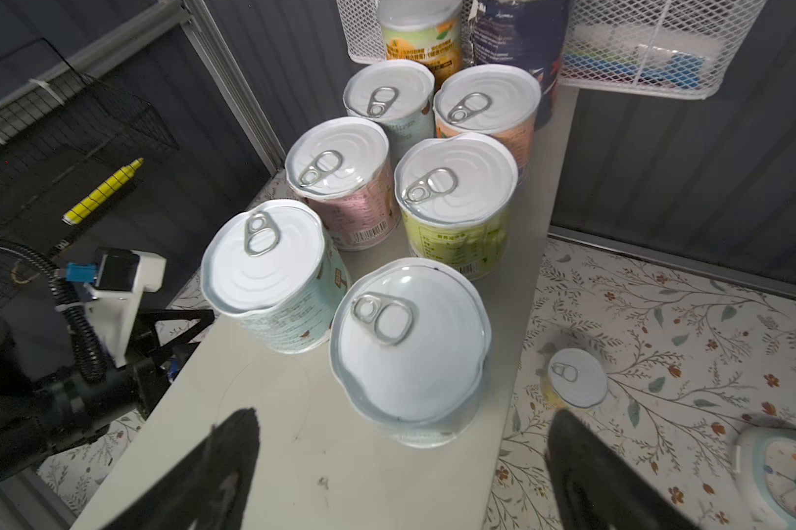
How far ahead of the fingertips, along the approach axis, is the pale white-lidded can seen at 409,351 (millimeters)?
About 50 mm, forward only.
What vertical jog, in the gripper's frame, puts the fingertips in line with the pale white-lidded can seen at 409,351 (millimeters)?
You'd move 22 mm down.
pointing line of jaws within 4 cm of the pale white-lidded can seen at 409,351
Yes
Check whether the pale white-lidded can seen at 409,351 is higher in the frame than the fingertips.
Yes.
